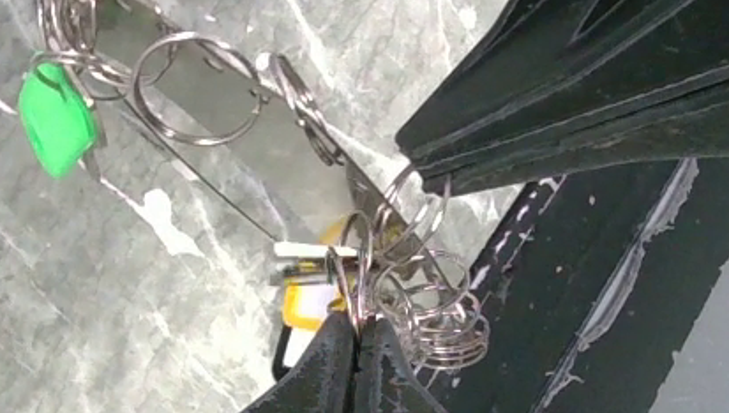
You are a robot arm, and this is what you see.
Relative to the camera, the point at column 542, row 13 sits at a depth of 14.0 cm.
Seen from the camera, the point at column 558, row 309 lies at a depth of 36.9 cm.
The point at column 200, row 25 sits 33.5 cm from the camera.
Along the camera's viewing axis, the point at column 641, row 359 is 37.8 cm out.
Seen from the camera, the point at column 29, row 322 lies at a depth of 29.8 cm.
The actual distance between the point at column 567, row 214 and the point at column 558, row 309 is close to 4.8 cm.
